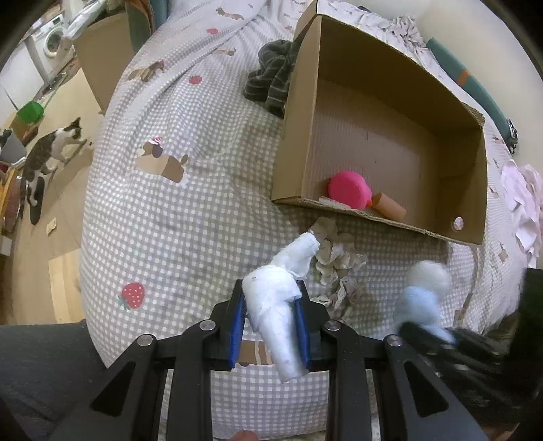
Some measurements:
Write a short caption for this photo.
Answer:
A black gripper holds a crumpled white item over a bed with a cardboard box on it.
Is point (377, 198) nearer the camera than point (413, 363), or is it the reverse?
Answer:
Point (413, 363) is closer to the camera.
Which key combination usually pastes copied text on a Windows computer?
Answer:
Ctrl+V
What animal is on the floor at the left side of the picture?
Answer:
a cat
Between point (281, 54) and point (420, 286), what's closest to the camera?
Answer:
The nearer one is point (420, 286).
The point at (281, 305) vs point (276, 212): is the first one farther from the camera?
Answer:
no
From where this photo was taken, how far away is point (187, 293)? Round it.
Answer:
It's roughly 17 cm from the lens.
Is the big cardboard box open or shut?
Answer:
open
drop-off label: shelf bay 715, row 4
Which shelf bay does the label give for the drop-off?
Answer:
The label gives shelf bay 715.
